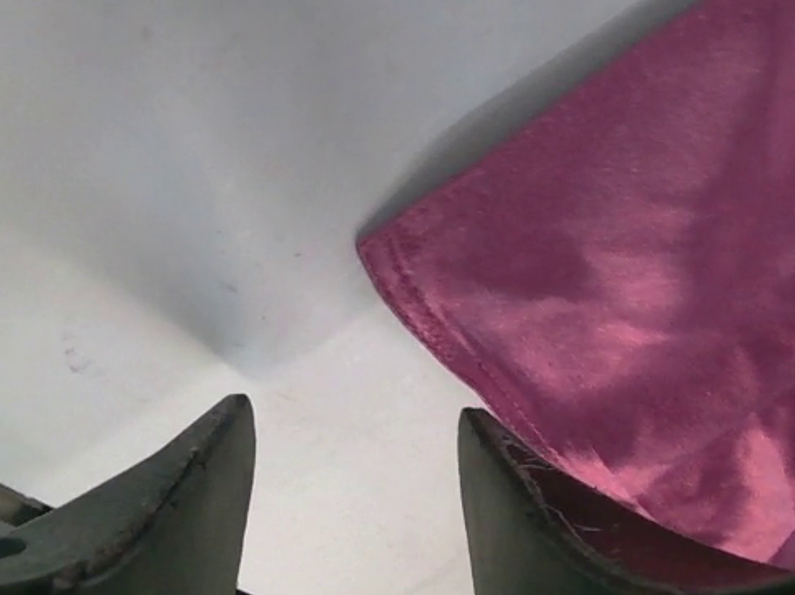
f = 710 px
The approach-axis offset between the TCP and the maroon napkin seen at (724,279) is 0.03 m.
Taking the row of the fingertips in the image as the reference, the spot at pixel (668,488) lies below it.
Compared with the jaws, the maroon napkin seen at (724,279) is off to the right.
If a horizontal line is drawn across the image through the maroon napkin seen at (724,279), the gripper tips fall below it.
